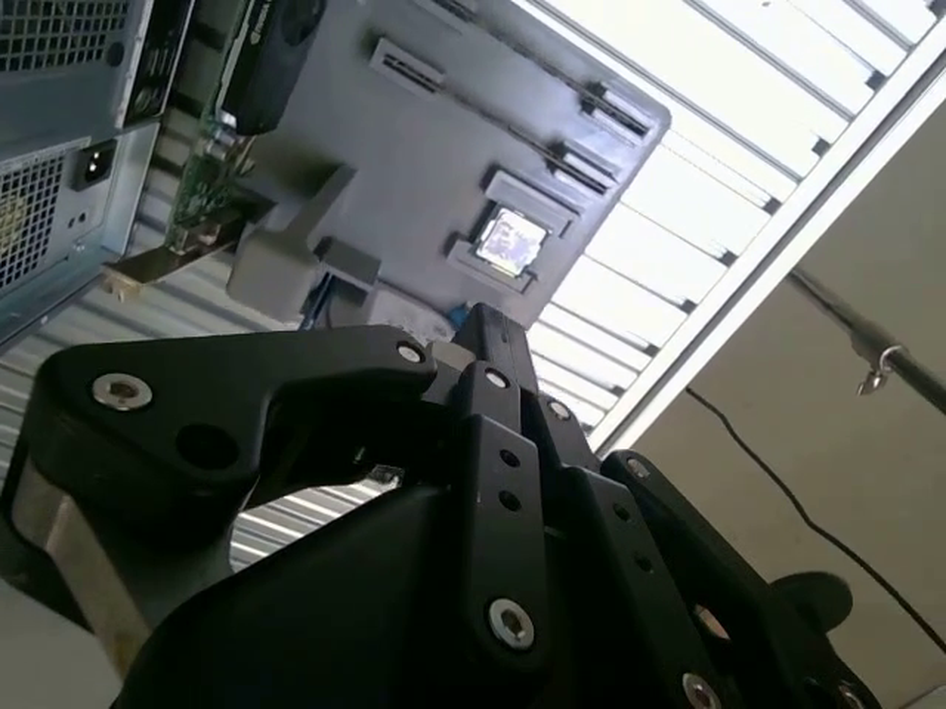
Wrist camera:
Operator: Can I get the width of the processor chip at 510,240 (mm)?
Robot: 35 mm or so.
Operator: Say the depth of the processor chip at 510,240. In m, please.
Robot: I'd estimate 0.346 m.
